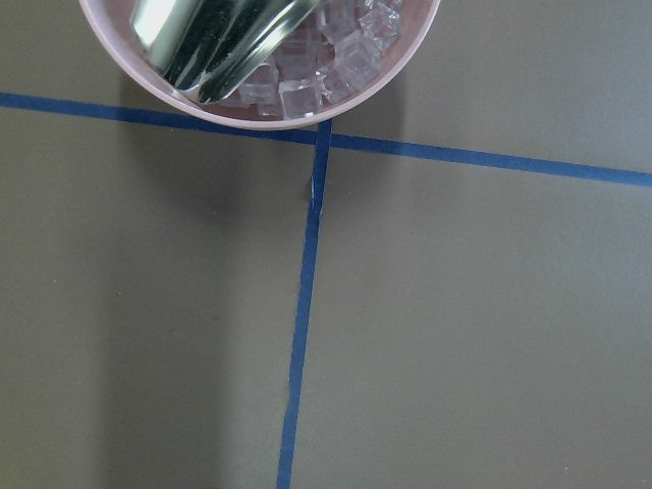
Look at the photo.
From where the picture was taken, the surface at <220, 374> is about 0.35 m away.
The distance of the surface at <358, 58> from the surface at <541, 193> is about 0.18 m.
The distance from the camera to the surface at <358, 58> comes out to 0.29 m.
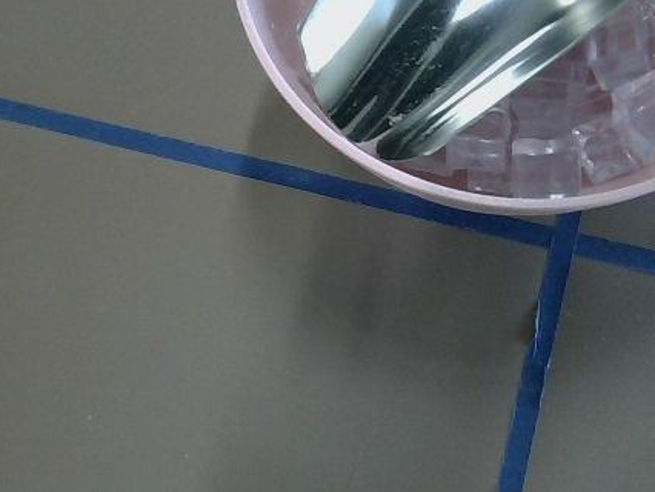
From where the picture was taken, the surface at <402, 392> is about 0.30 m away.
The distance of the surface at <288, 454> from the surface at <348, 322> is about 0.06 m.
The distance from the camera to the surface at <288, 454> comes out to 0.30 m.
